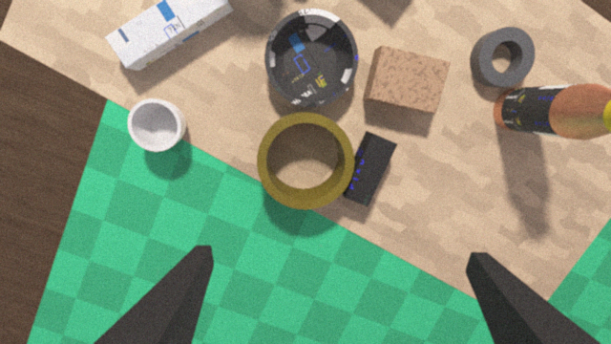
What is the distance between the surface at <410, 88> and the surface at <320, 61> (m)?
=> 0.095 m.
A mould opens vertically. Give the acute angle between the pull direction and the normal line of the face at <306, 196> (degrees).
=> 89 degrees.
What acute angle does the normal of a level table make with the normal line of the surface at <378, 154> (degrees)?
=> 0 degrees.
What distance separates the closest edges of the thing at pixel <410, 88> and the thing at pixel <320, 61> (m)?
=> 0.018 m.
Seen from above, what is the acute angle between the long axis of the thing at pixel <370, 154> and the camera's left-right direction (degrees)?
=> 67 degrees.
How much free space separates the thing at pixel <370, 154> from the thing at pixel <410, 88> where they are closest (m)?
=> 0.032 m.
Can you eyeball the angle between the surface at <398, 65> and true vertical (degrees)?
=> 90 degrees.
